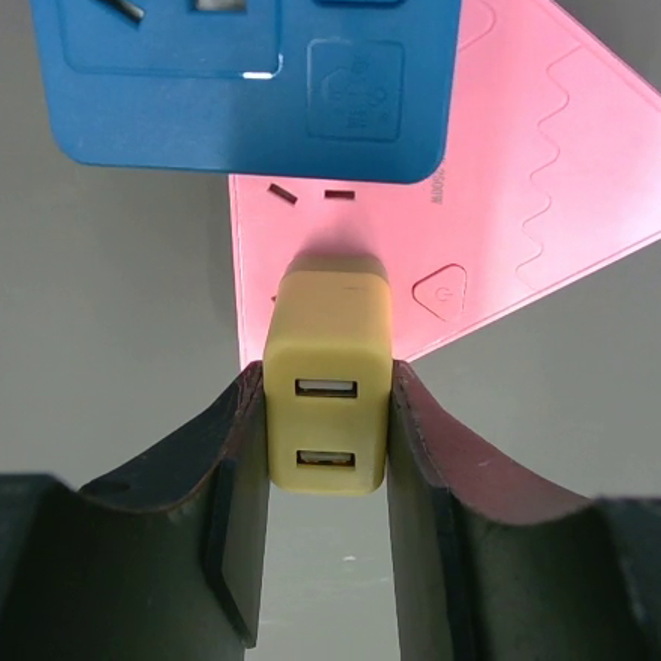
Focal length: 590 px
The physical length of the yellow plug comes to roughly 5.4 centimeters.
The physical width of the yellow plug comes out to 2.5 centimeters.
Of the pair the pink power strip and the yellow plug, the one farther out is the pink power strip.
